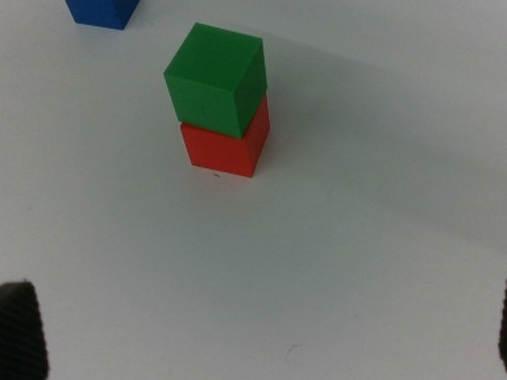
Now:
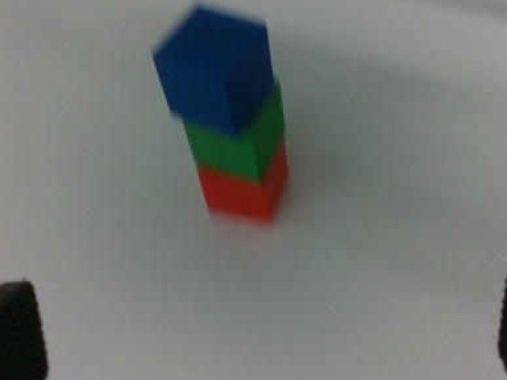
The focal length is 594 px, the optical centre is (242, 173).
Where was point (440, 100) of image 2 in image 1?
[418, 55]
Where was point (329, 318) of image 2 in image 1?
[307, 267]
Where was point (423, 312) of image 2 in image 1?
[394, 261]
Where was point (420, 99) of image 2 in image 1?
[399, 53]
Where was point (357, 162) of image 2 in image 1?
[336, 117]
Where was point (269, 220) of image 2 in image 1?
[251, 171]
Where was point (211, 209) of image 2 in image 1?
[194, 163]
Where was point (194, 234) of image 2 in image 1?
[178, 187]
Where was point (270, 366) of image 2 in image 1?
[251, 312]
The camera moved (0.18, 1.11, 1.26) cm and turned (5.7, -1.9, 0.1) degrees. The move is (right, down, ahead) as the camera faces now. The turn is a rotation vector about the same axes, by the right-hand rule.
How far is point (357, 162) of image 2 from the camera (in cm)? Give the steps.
Match in image 1: (336, 117)
Lens distortion: small
Without the rotation = (336, 117) rotated by (-5.7, 1.9, -0.1) degrees = (356, 176)
Shift in y = 176 - 162 = 14 px
Pixels from centre = 176 - 173 = 3 px
Depth = (focal length * move down - pixels from centre * move ahead) / shift = (594 * 1.11 - 3 * 1.26) / 14 = (659.34 - 3.78) / 14 = 655.56 / 14 = 46.8 cm
